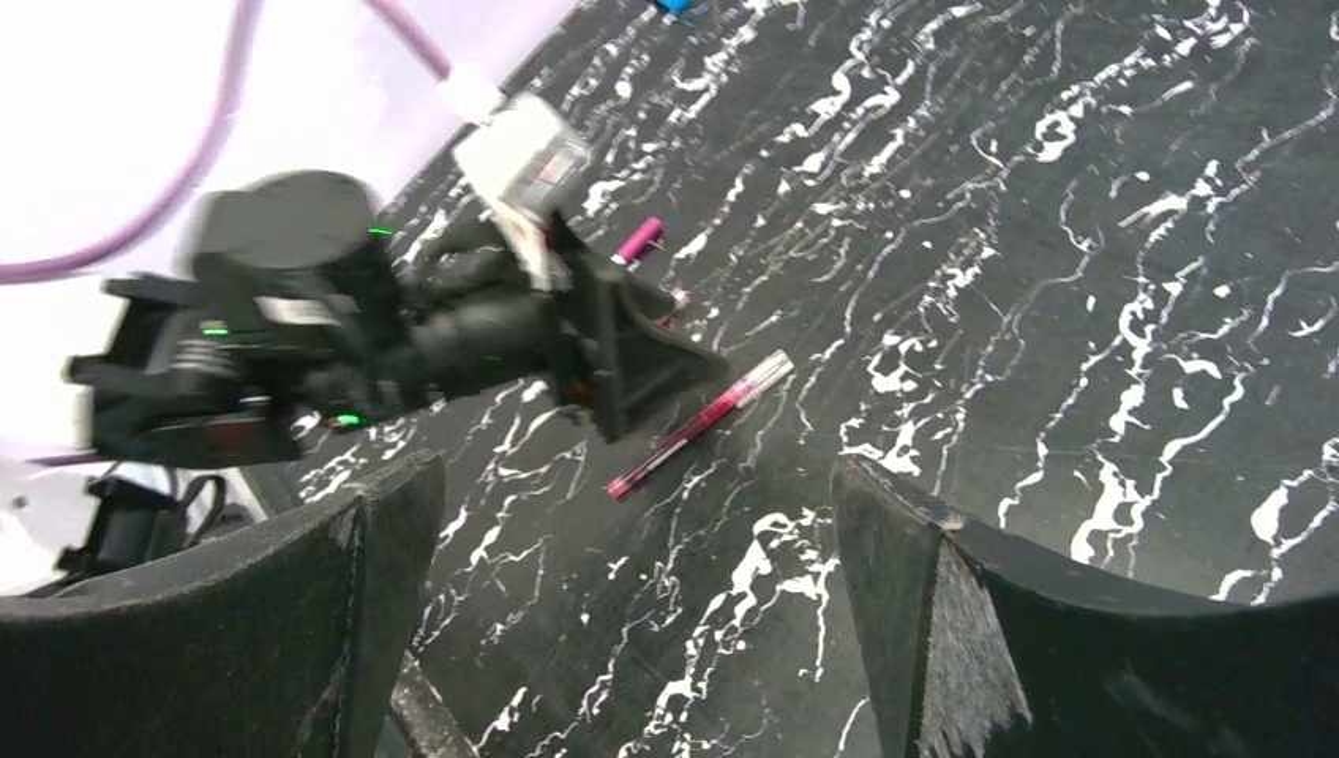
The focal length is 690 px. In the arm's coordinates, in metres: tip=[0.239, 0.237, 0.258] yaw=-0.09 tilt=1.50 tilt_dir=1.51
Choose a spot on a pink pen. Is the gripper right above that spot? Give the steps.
Pink pen: at (769, 371)
Spot straight below the gripper: (853, 684)
Gap right in the picture ≈ -0.020 m
Gap up in the picture ≈ 0.189 m
Picture right, in the arm's axes = (cos(yaw), sin(yaw)) = (cos(-0.09), sin(-0.09)) = (0.996, -0.090)
Picture up, in the arm's axes = (-sin(yaw), cos(yaw)) = (0.090, 0.996)
Move = gap right * picture right + gap up * picture up = -0.020 * (0.996, -0.090) + 0.189 * (0.090, 0.996) = (-0.003, 0.190) m
Target = tip + move = (0.239, 0.237) + (-0.003, 0.190) = (0.236, 0.427) m
Length of the move = sqrt((-0.003)^2 + 0.190^2) = 0.190 m
Lined up (within 0.02 m)? 0.190 >= 0.02, so no
